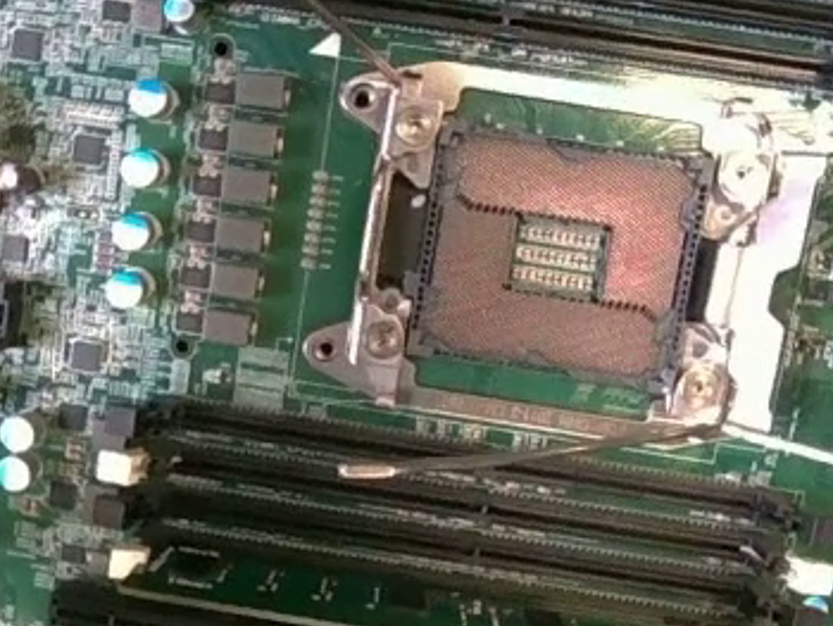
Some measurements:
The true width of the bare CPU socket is 5.9 cm.
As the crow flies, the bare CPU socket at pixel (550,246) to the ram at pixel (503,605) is 8.1 cm.
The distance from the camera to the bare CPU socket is 20.8 cm.
